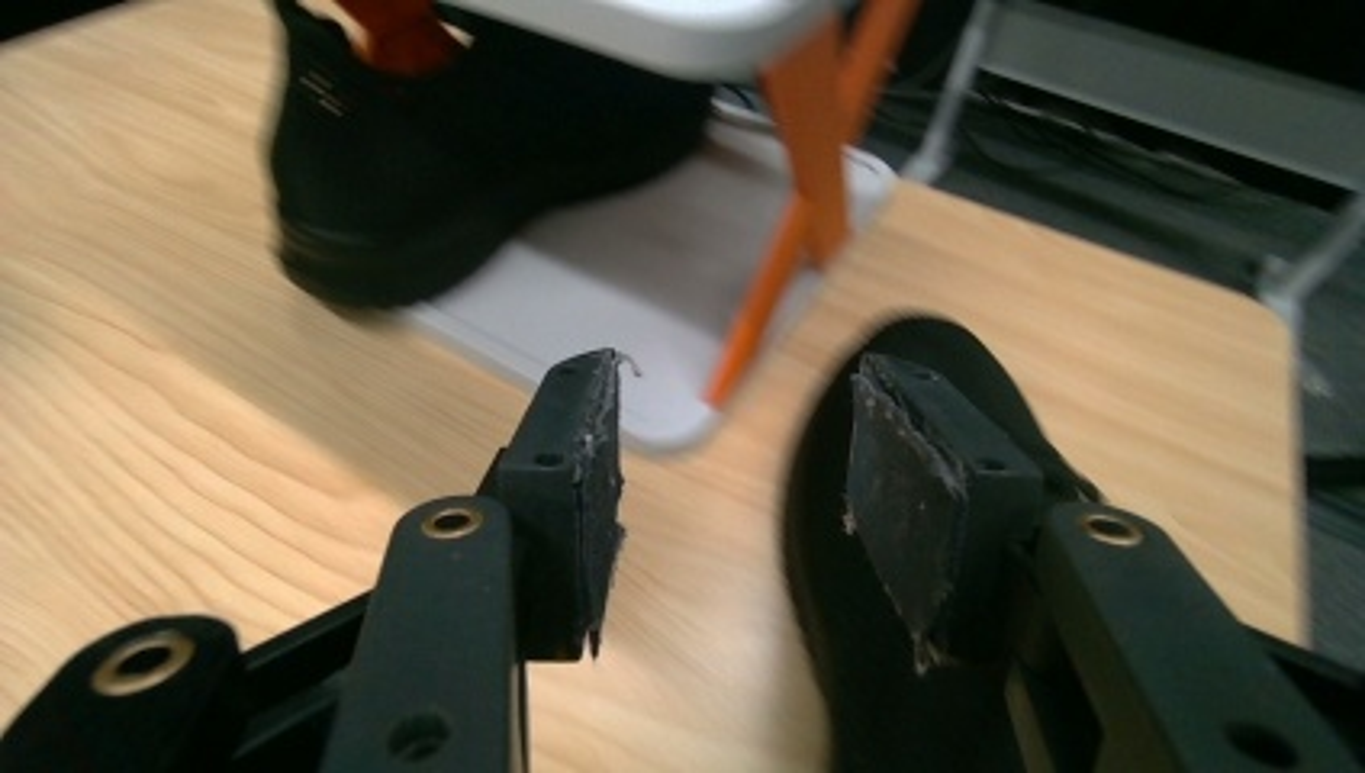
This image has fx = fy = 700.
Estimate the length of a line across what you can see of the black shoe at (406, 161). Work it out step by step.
True size ≈ 17.5 cm
Edge pixels: (273, 148), (629, 184)
Size in pixels = sqrt((629 - 273)^2 + (184 - 148)^2) = 358 px
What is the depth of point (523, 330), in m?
0.320
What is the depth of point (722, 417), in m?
0.301
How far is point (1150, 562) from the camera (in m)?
0.063
